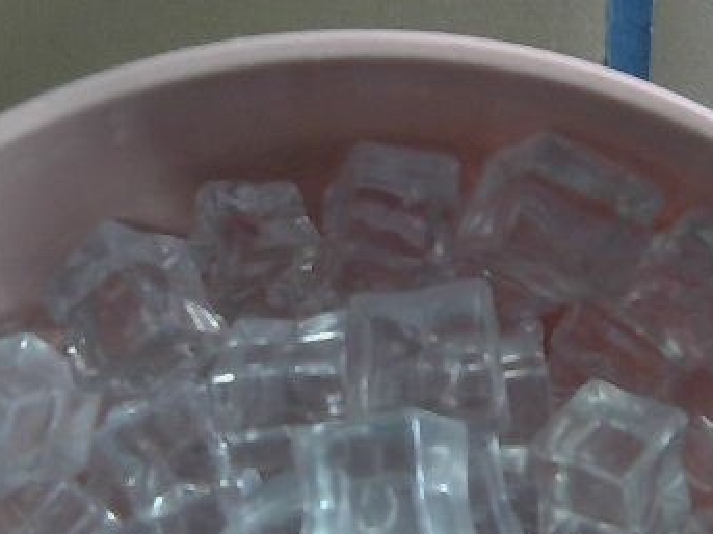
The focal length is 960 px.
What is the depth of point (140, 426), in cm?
16.8
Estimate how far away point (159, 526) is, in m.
0.169
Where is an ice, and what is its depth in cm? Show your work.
Location: (612, 481)
Edges: (536, 481), (681, 474)
Span in the image = √((681 - 536)² + (481 - 474)²) = 145 px
Real span ≈ 2.6 cm
Depth = focal length × real span / span in the image = 960 × 2.6 / 145 = 17.2 cm
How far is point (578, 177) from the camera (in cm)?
15.2
